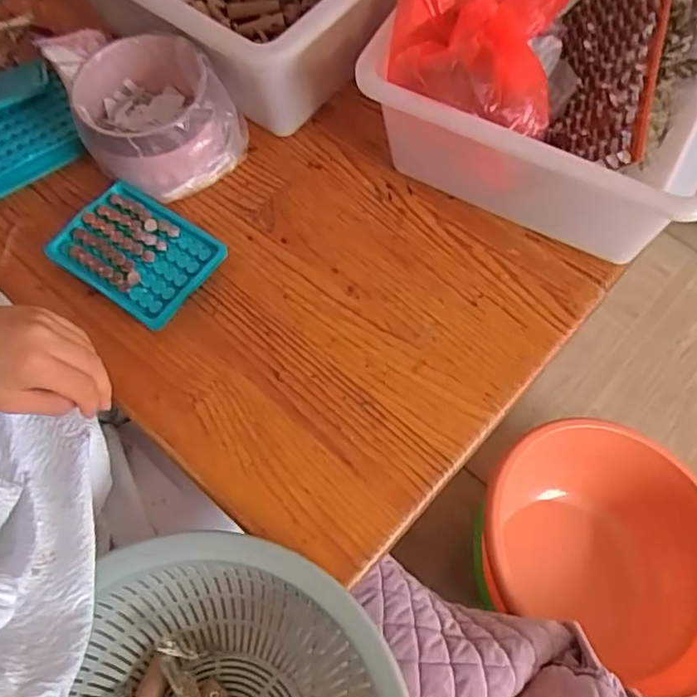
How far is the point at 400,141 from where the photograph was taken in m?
0.540

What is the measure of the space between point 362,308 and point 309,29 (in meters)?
0.223

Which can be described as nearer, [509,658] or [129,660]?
[129,660]

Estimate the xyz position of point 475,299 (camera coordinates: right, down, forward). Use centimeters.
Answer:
(10.8, -4.2, 53.9)

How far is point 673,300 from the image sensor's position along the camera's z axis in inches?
44.56

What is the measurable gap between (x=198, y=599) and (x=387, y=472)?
178 mm

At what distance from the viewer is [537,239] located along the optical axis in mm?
557

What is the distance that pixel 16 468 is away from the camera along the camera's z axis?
44.7cm

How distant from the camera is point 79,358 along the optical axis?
44.1cm

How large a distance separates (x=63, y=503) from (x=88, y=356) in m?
0.105

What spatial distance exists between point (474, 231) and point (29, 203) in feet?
1.340

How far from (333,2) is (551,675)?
0.611m

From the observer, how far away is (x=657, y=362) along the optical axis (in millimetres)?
1102

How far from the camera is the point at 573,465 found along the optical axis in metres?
0.849

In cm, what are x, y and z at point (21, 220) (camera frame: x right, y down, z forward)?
(-29.8, -11.6, 58.7)

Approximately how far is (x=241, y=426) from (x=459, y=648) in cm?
27.6

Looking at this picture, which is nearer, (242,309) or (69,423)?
(69,423)

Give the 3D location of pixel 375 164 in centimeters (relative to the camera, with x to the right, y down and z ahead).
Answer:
(2.5, -17.2, 59.9)

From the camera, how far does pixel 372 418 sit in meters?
0.499

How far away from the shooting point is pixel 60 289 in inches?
22.11

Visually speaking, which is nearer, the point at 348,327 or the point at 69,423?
the point at 69,423
